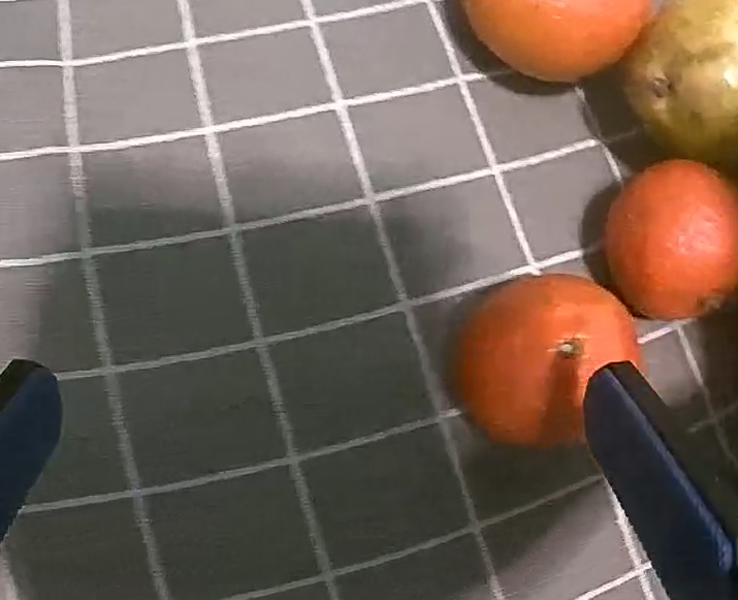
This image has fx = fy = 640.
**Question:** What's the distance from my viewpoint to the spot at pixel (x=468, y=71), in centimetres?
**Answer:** About 19.7 cm.

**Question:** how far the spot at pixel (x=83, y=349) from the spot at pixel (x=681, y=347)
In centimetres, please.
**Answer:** Approximately 17.4 cm.

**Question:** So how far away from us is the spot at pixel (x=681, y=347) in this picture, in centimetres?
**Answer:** Depth: 18.3 cm.

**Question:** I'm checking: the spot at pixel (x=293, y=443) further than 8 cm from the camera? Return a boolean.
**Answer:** True

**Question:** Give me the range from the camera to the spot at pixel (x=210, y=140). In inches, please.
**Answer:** 7.0 in, roughly.

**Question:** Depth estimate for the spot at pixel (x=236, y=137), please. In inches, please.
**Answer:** Approximately 7.1 in.

